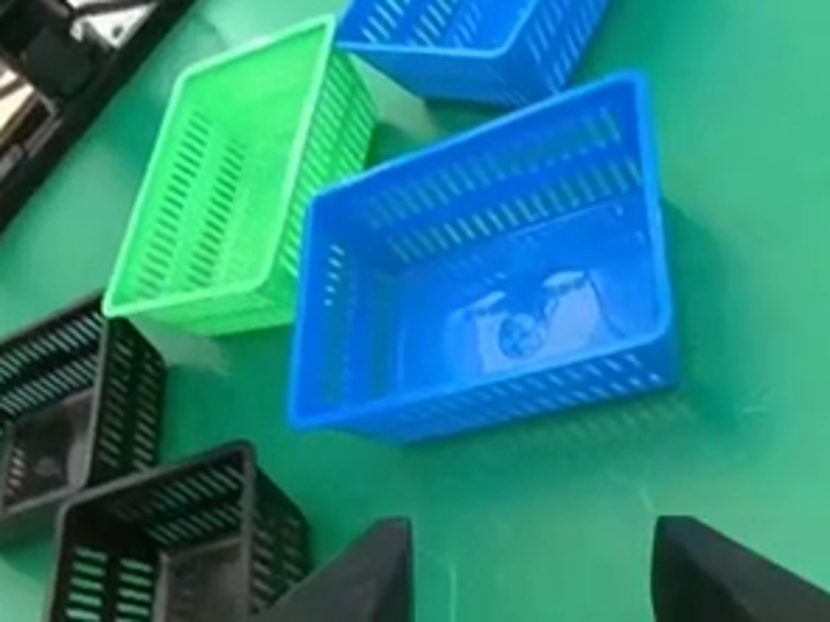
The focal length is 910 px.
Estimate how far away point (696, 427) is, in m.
0.323
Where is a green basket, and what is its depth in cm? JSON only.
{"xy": [267, 113], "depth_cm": 49.8}
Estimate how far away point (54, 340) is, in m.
0.481
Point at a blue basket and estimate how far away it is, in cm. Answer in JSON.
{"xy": [486, 318], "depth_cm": 38.7}
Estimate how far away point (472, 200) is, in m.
0.380
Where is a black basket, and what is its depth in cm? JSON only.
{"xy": [37, 416], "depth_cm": 53.1}
